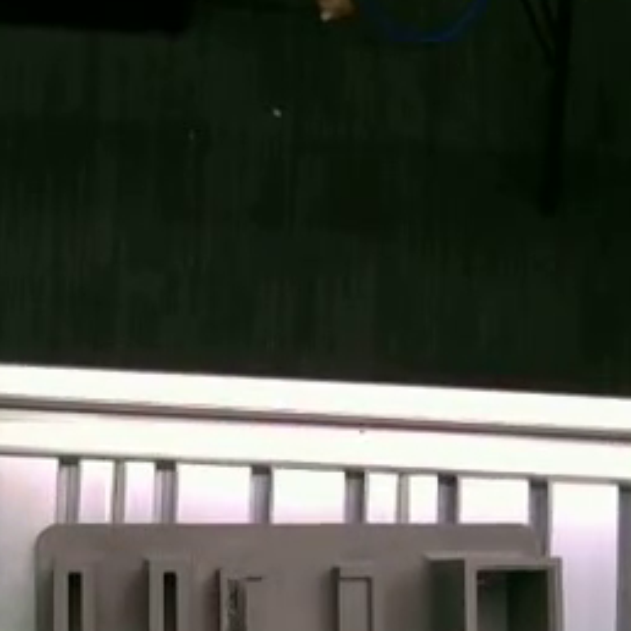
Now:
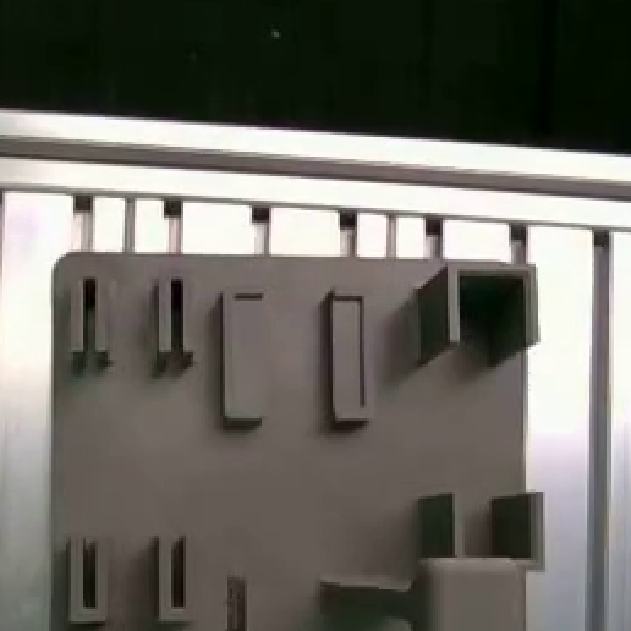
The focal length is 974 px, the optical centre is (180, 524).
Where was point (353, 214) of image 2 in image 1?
[361, 471]
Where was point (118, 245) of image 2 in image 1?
[106, 514]
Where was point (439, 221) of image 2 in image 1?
[453, 477]
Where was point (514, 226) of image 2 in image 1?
[535, 480]
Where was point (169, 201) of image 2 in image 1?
[162, 462]
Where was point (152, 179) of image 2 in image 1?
[144, 437]
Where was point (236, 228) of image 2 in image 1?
[234, 486]
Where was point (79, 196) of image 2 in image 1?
[64, 458]
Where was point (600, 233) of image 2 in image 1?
[626, 485]
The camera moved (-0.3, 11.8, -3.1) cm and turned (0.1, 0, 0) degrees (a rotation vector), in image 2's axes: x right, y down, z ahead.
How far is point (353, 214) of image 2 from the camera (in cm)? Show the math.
In image 1: (361, 471)
Lens distortion: small
Without the rotation = (361, 471) rotated by (-0.1, 0, 0) degrees = (361, 473)
Parallax in y = 473 - 214 = 259 px
Pixels from centre = 473 - 524 = -51 px
Depth = (focal length · move down - pixels from centre · move ahead) / parallax = (974 · 11.8 - (-51) · (-3.1)) / 259 = (11493.2 - 158.1) / 259 = 11335.1 / 259 = 43.8 cm
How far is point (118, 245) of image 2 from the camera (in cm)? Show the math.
In image 1: (106, 514)
Lens distortion: small
Without the rotation = (106, 514) rotated by (-0.1, 0, 0) degrees = (106, 516)
Parallax in y = 516 - 245 = 271 px
Pixels from centre = 516 - 524 = -8 px
Depth = (focal length · move down - pixels from centre · move ahead) / parallax = (974 · 11.8 - (-8) · (-3.1)) / 271 = (11493.2 - 24.8) / 271 = 11468.4 / 271 = 42.3 cm
